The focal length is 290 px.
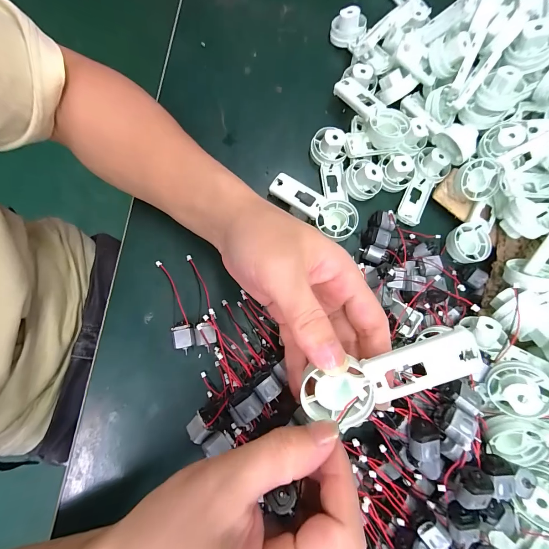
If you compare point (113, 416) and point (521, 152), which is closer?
point (113, 416)

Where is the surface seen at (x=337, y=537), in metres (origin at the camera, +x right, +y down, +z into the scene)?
(0.026, 0.107, 0.117)

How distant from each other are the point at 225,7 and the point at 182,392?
0.426m

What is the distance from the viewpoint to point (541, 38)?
0.858 feet

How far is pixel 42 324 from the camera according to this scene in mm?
331

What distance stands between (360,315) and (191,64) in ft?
1.084

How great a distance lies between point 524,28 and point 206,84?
310 millimetres

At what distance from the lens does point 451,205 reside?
0.996ft

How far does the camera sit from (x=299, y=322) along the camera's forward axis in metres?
0.149

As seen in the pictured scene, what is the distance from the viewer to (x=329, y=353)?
0.148 meters

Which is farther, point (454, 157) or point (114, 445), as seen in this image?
point (454, 157)

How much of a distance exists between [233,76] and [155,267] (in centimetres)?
23.2

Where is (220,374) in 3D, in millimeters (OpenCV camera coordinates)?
(-49, 92, 263)

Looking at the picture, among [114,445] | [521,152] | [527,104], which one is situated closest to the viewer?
[114,445]

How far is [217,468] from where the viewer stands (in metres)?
0.135

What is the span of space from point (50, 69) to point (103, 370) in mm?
240

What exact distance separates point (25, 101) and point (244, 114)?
201mm

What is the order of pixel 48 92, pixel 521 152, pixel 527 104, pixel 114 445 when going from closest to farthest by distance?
pixel 48 92, pixel 114 445, pixel 521 152, pixel 527 104

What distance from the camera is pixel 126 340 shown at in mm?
259

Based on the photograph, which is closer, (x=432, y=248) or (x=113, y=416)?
(x=113, y=416)

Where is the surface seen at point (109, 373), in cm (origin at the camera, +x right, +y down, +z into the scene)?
(-14.5, 8.7, 25.2)

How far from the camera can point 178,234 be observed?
10.74 inches

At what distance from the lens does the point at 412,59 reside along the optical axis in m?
0.296
